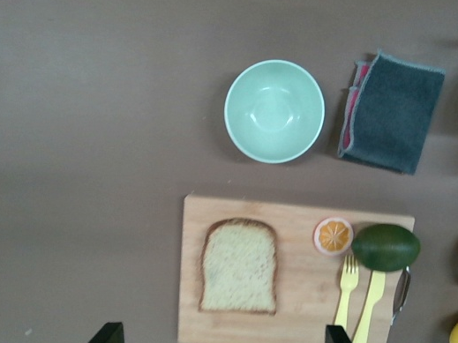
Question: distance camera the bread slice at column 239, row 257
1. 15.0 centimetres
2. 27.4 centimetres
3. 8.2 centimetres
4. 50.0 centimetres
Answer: 4

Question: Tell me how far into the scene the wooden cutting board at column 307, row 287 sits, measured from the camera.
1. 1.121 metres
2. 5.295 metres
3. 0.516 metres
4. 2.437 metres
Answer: 3

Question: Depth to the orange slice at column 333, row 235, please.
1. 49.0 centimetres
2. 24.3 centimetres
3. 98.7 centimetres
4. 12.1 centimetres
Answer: 1

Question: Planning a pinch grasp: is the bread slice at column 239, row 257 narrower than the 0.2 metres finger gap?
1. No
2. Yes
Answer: 2

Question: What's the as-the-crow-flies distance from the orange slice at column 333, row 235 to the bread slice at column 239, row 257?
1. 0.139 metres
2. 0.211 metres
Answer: 1

